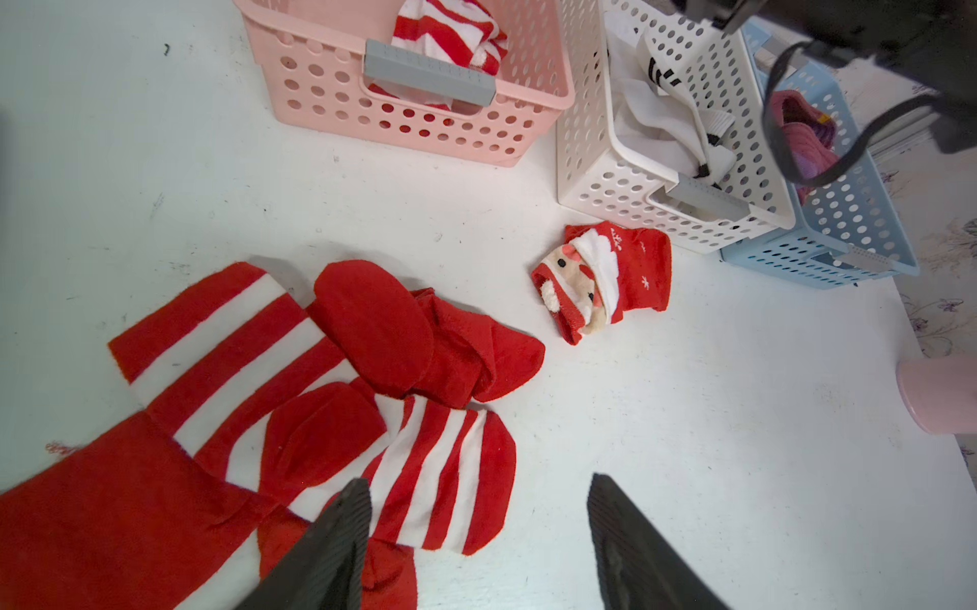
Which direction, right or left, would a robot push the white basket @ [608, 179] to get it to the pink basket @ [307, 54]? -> Left
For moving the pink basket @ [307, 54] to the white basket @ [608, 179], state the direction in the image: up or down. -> Down
